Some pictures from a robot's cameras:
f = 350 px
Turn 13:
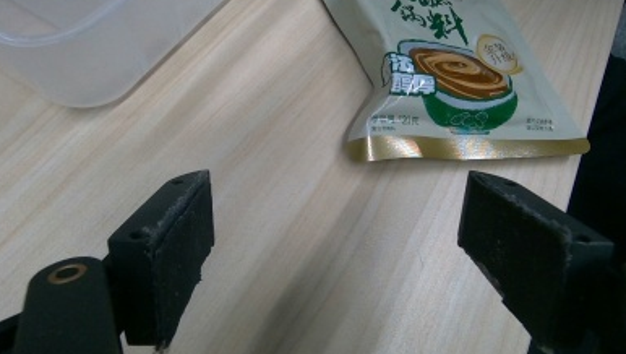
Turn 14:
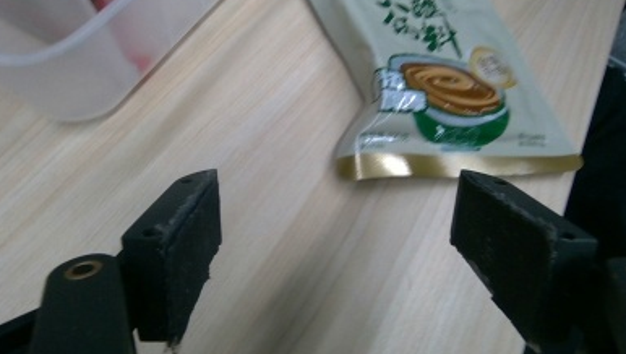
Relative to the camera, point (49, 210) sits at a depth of 14 cm.
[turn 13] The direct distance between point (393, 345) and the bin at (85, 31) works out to 15 cm.
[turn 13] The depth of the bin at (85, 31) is 11 cm.
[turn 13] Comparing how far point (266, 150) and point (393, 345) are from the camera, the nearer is point (393, 345).
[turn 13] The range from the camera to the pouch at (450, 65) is 17 cm.
